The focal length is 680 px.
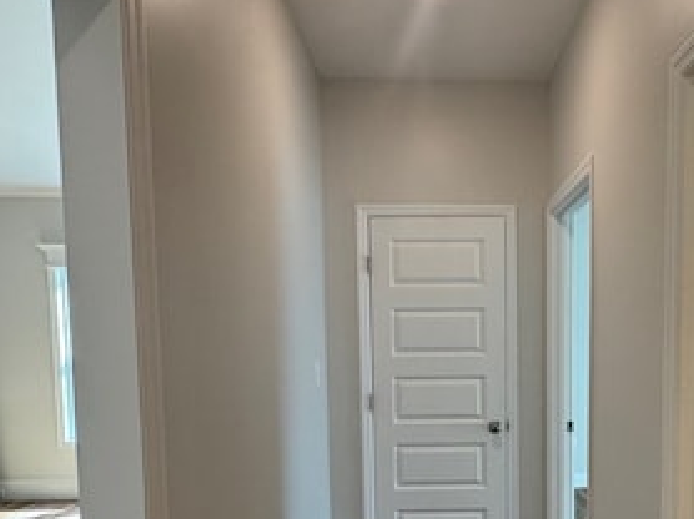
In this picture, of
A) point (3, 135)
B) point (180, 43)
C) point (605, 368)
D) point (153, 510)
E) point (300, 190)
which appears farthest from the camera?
point (3, 135)

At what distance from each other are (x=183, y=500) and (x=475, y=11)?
7.42ft

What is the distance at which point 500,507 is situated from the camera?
11.0 feet

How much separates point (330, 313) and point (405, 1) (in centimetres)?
152

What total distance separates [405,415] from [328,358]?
502 millimetres

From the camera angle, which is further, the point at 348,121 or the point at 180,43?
the point at 348,121

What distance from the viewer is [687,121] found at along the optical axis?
1616 mm

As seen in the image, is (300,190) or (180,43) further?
(300,190)

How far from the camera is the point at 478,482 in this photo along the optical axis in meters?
3.39

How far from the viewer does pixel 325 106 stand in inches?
148

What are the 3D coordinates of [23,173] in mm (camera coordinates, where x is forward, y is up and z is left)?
(6215, 593, 2486)

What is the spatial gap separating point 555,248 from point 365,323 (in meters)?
1.04

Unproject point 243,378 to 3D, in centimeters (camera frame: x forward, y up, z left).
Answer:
(205, -36, 29)

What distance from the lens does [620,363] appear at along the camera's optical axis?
2061mm

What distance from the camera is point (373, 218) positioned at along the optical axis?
3.62 meters

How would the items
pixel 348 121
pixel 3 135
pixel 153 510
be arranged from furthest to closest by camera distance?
pixel 3 135 → pixel 348 121 → pixel 153 510

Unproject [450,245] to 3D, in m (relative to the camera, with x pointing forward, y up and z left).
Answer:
(3.55, 0.06, -0.55)

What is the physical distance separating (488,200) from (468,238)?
22 cm

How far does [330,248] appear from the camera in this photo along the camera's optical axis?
365 centimetres

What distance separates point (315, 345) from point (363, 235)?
25.2 inches

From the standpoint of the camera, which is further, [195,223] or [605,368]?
[605,368]

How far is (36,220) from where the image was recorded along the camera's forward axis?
6.42m

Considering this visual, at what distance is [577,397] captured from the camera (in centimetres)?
344
